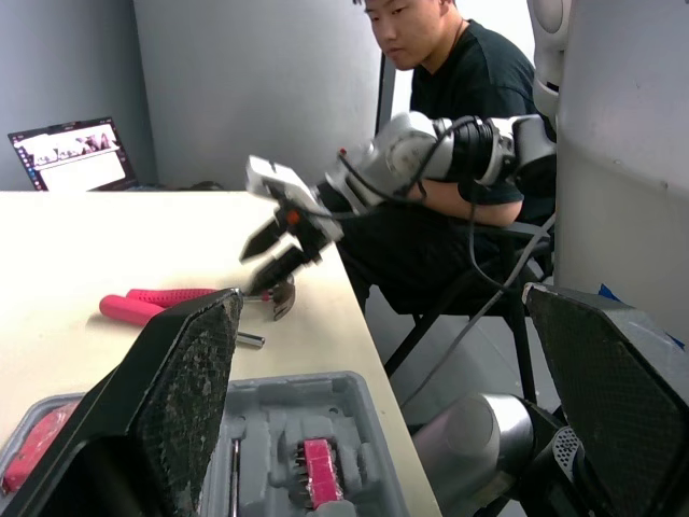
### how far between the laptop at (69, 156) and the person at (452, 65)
~89.7 centimetres

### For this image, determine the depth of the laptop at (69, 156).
~99.2 centimetres

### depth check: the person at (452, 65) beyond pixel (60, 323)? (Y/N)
Y

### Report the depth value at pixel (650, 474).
~6.5 centimetres

